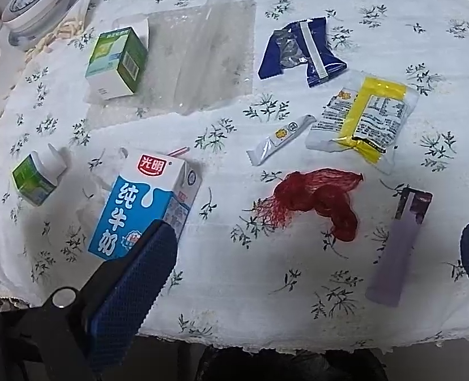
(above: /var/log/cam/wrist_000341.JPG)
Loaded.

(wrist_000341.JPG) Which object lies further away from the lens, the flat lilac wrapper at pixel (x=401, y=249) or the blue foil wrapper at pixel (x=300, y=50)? The blue foil wrapper
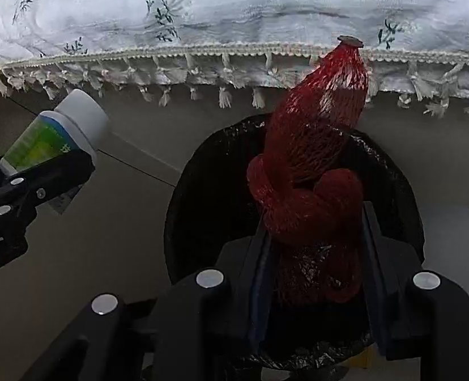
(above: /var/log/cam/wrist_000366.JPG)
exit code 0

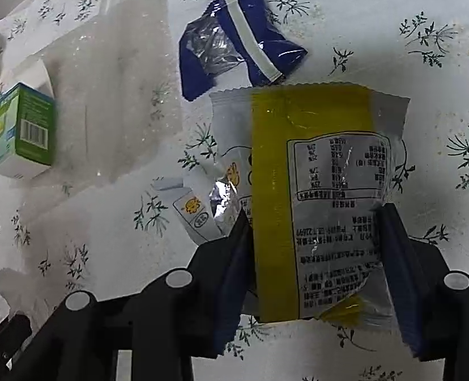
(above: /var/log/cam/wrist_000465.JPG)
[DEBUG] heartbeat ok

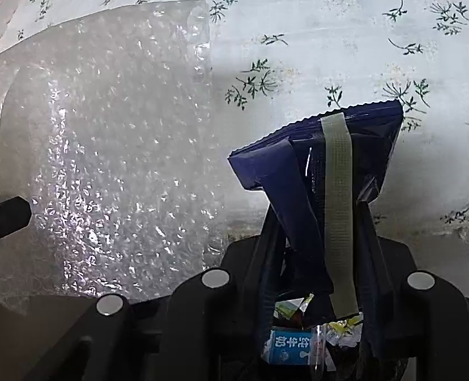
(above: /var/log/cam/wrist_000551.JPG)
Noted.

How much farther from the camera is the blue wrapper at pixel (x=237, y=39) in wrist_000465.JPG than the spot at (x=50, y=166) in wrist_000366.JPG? 6.4 cm
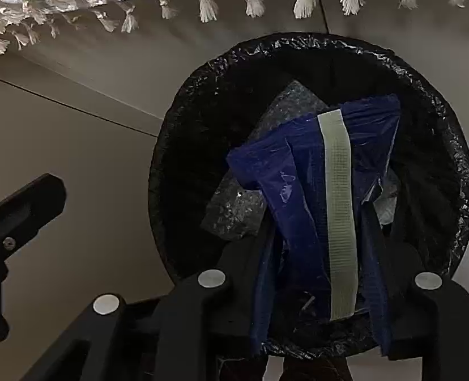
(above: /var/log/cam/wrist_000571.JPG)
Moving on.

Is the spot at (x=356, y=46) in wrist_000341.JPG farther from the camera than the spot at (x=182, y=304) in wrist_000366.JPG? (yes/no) Yes
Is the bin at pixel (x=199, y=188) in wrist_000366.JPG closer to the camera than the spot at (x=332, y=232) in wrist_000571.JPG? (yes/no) No
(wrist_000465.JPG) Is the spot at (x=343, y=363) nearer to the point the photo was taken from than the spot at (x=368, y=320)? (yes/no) No
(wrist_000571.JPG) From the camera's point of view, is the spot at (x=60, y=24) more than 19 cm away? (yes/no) Yes
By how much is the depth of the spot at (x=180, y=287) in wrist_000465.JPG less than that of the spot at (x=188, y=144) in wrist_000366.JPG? 54.7 cm
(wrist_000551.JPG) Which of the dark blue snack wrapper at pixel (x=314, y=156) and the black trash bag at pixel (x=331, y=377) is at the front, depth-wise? The dark blue snack wrapper
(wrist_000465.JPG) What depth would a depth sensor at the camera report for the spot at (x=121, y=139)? Roughly 28.1 cm
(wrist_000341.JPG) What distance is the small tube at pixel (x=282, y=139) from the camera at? Roughly 32.4 cm
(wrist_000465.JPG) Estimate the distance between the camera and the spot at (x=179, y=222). Roughly 24.5 cm
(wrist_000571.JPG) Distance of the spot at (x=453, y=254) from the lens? Roughly 23.4 cm
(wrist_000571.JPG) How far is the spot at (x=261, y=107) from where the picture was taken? Roughly 36.1 cm
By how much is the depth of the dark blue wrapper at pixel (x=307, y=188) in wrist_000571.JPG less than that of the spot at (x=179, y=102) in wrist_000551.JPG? 8.3 cm
